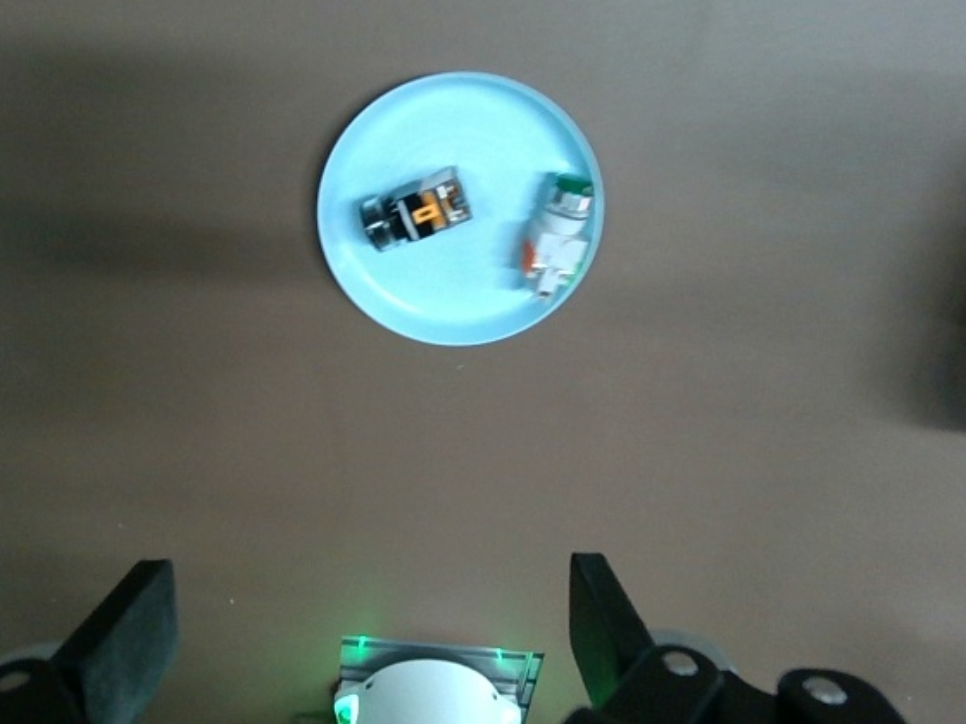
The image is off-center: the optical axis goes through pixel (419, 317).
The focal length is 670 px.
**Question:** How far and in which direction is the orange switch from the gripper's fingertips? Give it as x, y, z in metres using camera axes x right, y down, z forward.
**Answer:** [0.011, -0.127, 0.255]

